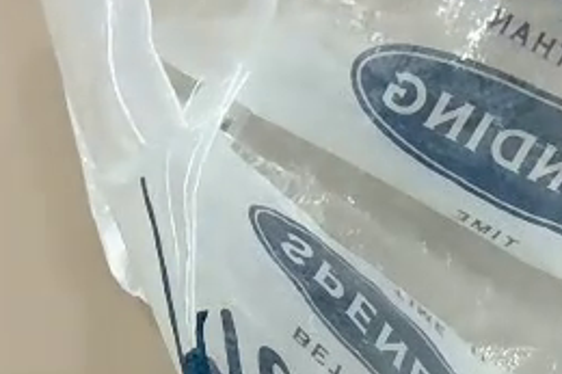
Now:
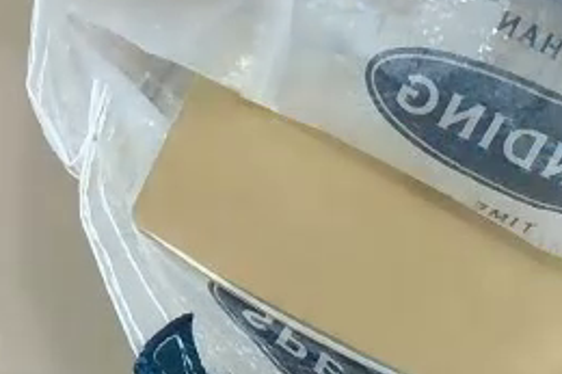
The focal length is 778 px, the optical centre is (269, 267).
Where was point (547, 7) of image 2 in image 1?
[540, 5]
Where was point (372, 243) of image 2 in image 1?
moved
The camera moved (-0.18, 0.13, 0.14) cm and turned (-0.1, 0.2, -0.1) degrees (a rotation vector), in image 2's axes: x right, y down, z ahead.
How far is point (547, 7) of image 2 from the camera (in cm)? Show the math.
Match in image 1: (540, 5)
Lens distortion: too large to triangulate
Depth: about 18.1 cm
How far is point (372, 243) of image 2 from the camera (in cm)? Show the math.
Match in image 1: it moved, so can't triangulate
Depth: about 21.3 cm
